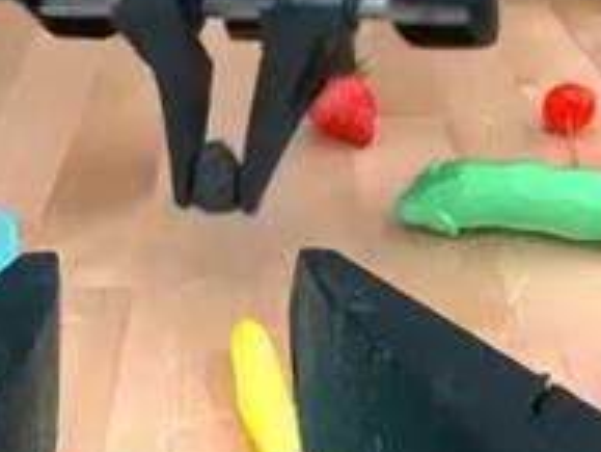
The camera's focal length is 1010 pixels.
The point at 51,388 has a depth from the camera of 9.5 cm.
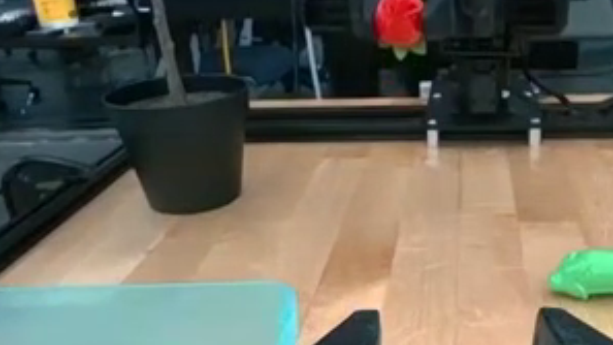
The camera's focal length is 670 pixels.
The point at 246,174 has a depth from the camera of 68.0 cm.
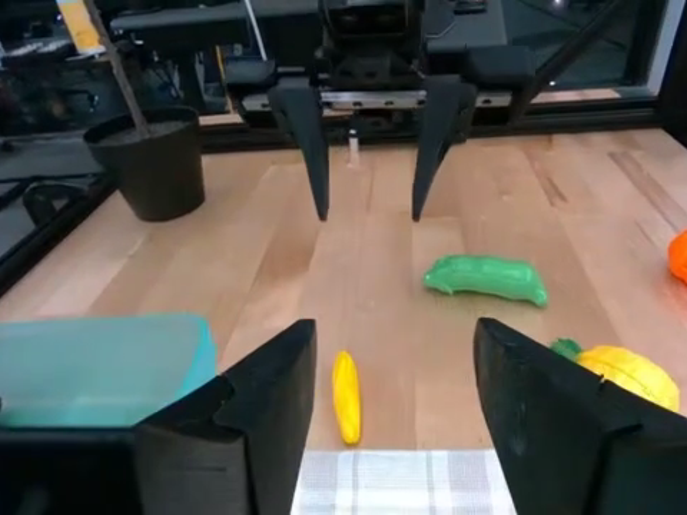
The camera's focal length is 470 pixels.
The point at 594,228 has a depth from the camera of 43.2 cm.
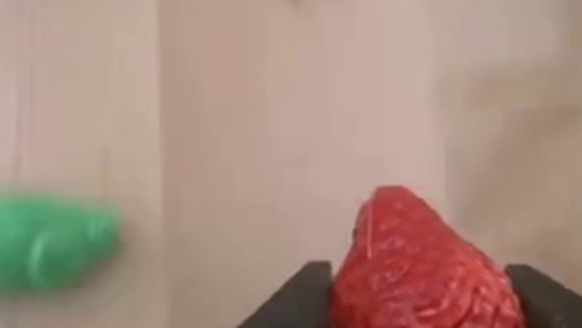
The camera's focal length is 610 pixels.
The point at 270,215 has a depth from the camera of 20.2 cm.
